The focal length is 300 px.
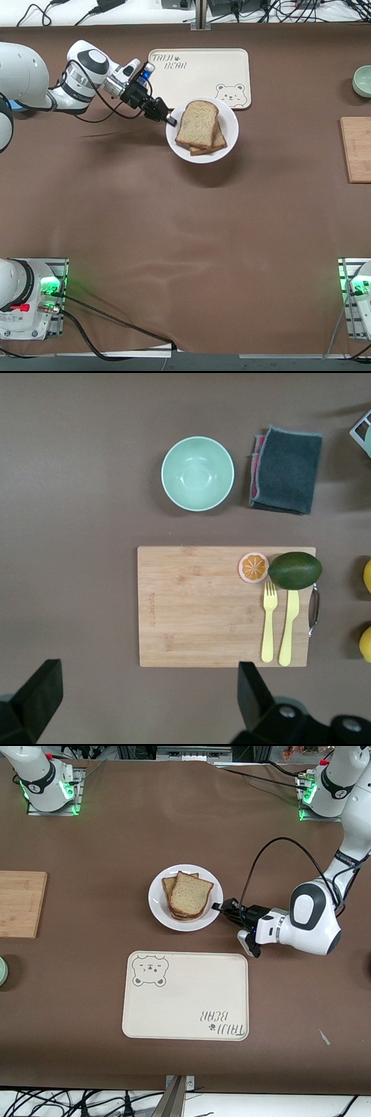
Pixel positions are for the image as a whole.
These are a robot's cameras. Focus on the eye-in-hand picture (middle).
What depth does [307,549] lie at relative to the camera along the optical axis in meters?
0.562

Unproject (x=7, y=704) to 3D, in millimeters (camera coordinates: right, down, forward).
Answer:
(-66, 54, 107)

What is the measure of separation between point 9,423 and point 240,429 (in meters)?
0.416

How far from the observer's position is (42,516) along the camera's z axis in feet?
1.802

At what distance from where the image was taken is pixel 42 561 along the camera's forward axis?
22.11 inches

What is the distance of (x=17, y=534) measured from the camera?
55.3 centimetres

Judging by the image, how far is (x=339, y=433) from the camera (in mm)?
544

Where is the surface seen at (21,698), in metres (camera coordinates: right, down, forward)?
(-0.063, 0.054, 0.112)

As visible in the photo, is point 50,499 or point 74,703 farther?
point 74,703

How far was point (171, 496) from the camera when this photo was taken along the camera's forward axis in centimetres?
51.2

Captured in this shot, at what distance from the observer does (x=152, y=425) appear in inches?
20.96

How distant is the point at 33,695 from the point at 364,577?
59.7 centimetres

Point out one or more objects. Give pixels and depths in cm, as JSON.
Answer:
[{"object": "cutting board", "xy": [209, 605], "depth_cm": 56.9}]

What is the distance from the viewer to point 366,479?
0.558 metres

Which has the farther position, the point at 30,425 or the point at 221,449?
the point at 30,425

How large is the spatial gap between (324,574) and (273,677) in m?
0.228
